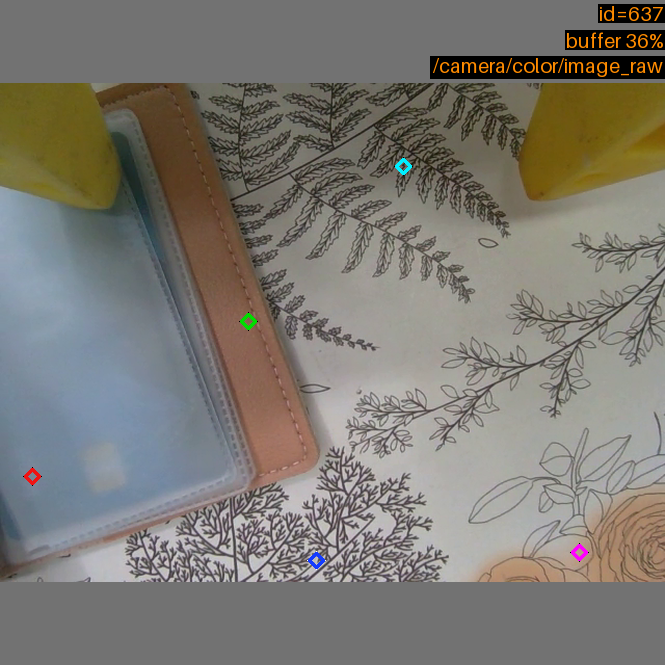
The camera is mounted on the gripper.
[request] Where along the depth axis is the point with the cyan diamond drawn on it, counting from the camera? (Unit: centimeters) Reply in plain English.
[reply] I'd say 10.4 cm.
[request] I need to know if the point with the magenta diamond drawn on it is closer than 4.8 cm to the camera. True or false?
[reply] False
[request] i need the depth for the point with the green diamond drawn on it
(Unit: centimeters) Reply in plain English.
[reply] About 10.4 cm from the camera.
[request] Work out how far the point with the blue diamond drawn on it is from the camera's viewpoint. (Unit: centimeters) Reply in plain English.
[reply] The camera is 11.0 cm from the point with the blue diamond drawn on it.
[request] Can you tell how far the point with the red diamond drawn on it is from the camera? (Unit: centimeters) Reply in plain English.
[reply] The depth is 10.3 cm.
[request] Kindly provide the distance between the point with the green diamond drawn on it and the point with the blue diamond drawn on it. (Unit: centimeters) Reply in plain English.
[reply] Around 6.8 cm.
